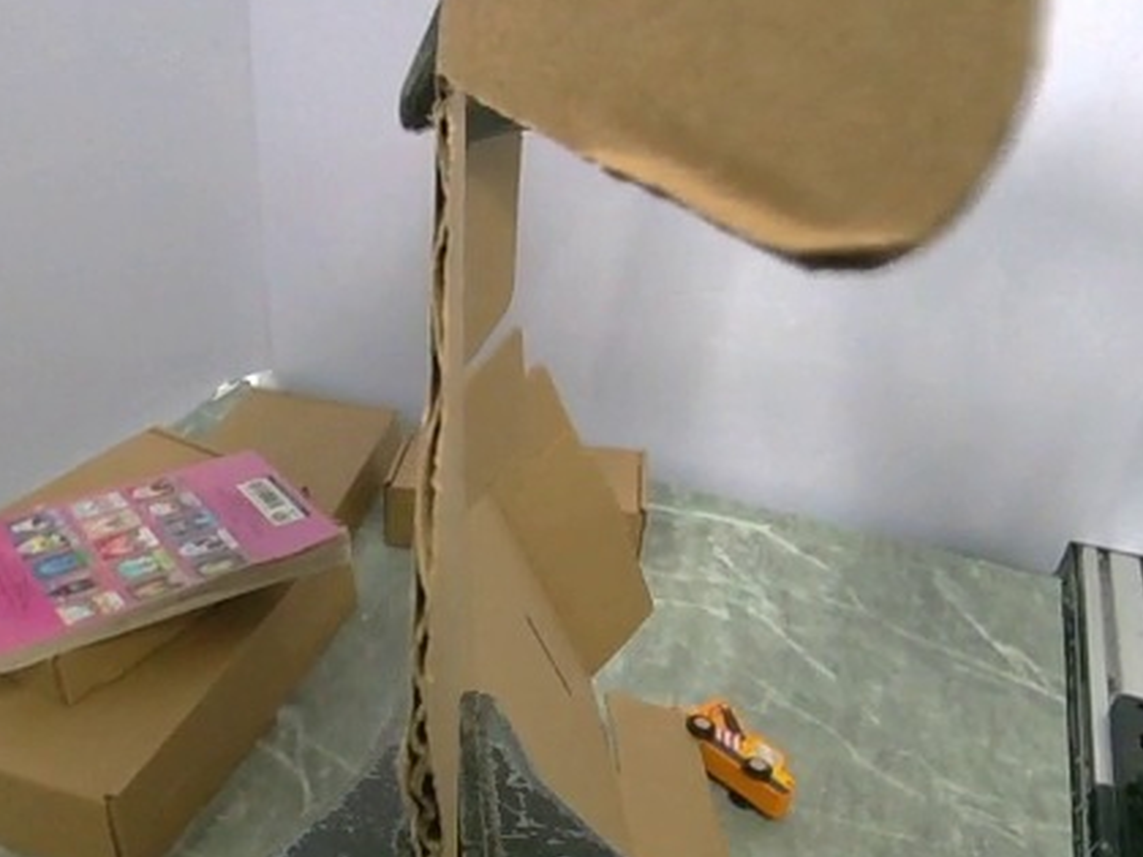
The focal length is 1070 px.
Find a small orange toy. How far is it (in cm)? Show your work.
Position in the image: (744, 763)
Opposite edges: (691, 710), (787, 806)
Apparent size = sqrt((787 - 691)^2 + (806 - 710)^2) = 136 px
Actual size: about 7.4 cm
Distance from the camera = focal length * actual size / apparent size = 1070 * 7.4 / 136 = 58.2 cm
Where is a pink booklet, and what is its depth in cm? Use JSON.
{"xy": [66, 575], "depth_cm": 56.0}
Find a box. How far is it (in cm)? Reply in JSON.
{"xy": [333, 450], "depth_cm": 81.8}
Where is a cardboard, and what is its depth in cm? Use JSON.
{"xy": [91, 784], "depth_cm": 49.5}
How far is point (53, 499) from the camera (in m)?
0.63
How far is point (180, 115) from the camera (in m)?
0.82
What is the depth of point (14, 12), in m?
0.66
